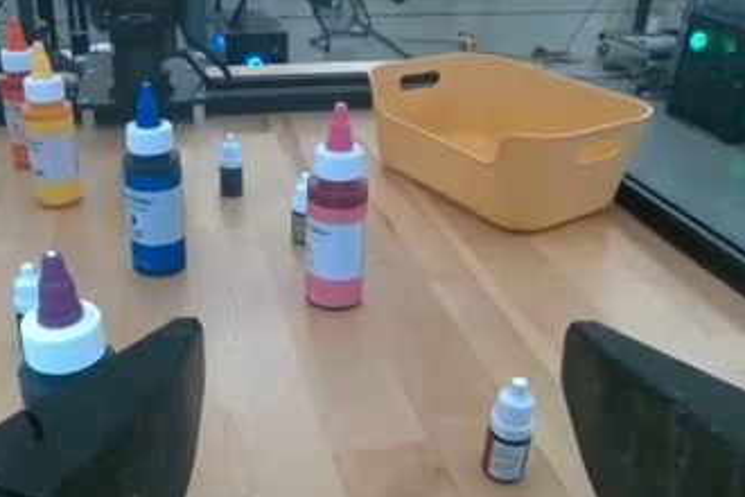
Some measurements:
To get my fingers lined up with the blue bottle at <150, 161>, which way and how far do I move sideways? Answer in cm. left: 10.5 cm
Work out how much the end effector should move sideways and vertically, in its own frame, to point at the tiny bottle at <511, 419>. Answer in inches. right: 2.8 in; down: 4.7 in
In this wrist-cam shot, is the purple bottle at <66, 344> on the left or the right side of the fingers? left
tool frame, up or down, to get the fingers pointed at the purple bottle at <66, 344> down
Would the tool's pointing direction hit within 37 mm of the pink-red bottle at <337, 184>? no
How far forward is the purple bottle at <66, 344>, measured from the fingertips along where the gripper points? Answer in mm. roughly 119 mm
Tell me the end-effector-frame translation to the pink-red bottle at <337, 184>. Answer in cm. right: 0.2 cm; down: 5.7 cm; forward: 28.6 cm
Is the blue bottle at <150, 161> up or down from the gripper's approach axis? down
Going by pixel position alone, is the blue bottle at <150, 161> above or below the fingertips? above
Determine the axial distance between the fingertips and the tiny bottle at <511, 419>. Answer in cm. roughly 15.8 cm
